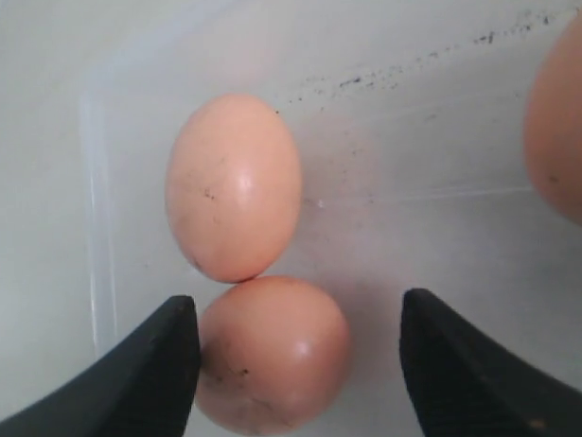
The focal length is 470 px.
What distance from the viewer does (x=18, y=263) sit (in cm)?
36.1

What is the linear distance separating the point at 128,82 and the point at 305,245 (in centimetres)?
14.3

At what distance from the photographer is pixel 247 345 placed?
4.49 inches

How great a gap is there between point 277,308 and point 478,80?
0.254 feet

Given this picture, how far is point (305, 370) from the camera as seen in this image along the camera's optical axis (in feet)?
0.358

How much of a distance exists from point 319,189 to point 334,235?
0.016 metres

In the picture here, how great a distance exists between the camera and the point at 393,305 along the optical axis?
14.0 cm

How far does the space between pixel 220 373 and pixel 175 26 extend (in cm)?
15.9

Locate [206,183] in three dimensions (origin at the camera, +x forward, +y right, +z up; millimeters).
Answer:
(126, -23, 10)

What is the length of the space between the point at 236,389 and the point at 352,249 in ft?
0.185

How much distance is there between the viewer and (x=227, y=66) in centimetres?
18.6

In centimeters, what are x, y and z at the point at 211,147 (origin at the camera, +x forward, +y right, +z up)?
(12.8, -2.2, 2.0)

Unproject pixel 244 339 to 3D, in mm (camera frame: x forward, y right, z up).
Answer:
(115, -11, -29)

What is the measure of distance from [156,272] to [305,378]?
138 millimetres

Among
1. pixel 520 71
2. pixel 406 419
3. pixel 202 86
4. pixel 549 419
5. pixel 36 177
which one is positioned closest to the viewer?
pixel 549 419

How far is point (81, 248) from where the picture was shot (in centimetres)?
28.4

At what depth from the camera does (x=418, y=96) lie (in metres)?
0.130

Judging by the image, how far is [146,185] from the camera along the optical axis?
0.761ft

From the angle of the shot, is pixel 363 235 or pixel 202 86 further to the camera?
pixel 202 86

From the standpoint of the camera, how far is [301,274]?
0.163 metres

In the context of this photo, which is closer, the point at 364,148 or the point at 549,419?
the point at 549,419

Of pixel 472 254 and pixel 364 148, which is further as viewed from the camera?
pixel 364 148

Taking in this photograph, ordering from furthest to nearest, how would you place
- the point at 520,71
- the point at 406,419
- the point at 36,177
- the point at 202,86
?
the point at 36,177 → the point at 202,86 → the point at 406,419 → the point at 520,71
